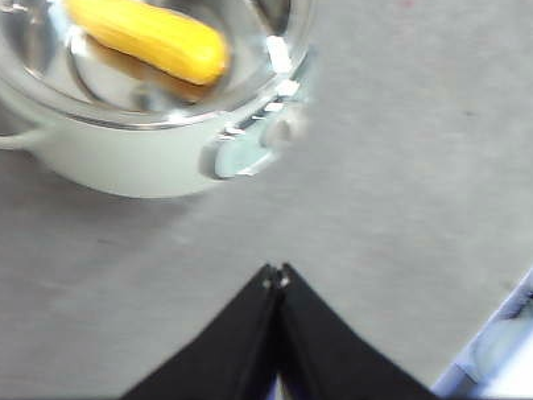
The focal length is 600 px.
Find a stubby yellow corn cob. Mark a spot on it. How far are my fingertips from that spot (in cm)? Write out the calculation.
Where the fingertips would meet: at (275, 284), depth ≈ 13.3 cm
Stubby yellow corn cob: at (168, 40), depth ≈ 44.0 cm
Ahead = object depth − fingertip depth = 44.0 − 13.3 = 30.7 cm
Right of the fingertips ≈ -7.9 cm
Down from the fingertips ≈ -11.7 cm
Straight-line distance = √(ahead² + right² + down²) = √(30.7² + (-7.9)² + (-11.7)²) = 33.8 cm
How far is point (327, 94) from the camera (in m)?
0.554
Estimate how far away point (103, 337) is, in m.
0.445
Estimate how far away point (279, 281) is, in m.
0.121
